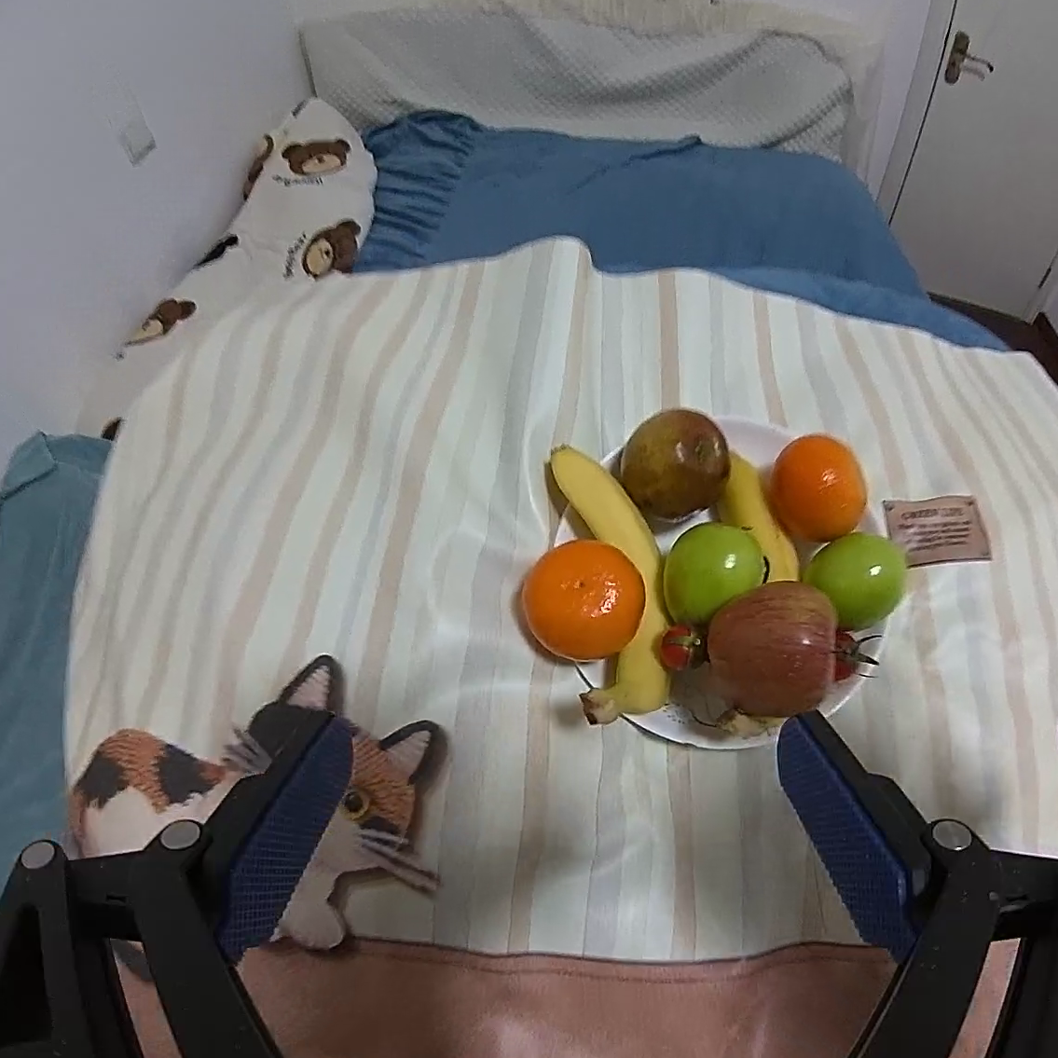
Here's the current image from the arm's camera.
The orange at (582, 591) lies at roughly 279 mm from the camera.
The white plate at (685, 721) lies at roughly 294 mm from the camera.
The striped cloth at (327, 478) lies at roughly 334 mm from the camera.
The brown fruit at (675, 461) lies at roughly 307 mm from the camera.
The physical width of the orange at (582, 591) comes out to 62 mm.
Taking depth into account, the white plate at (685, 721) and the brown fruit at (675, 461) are 141 mm apart.
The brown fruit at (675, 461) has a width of 64 mm.
